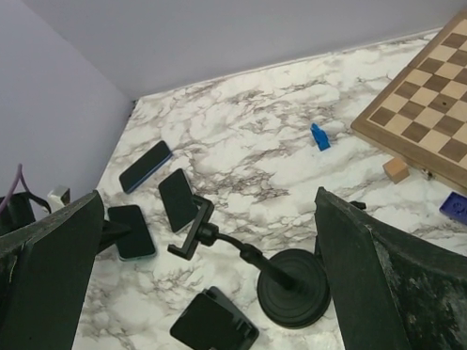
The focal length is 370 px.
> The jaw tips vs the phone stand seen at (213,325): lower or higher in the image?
Higher.
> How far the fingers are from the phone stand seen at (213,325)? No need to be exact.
41 centimetres.
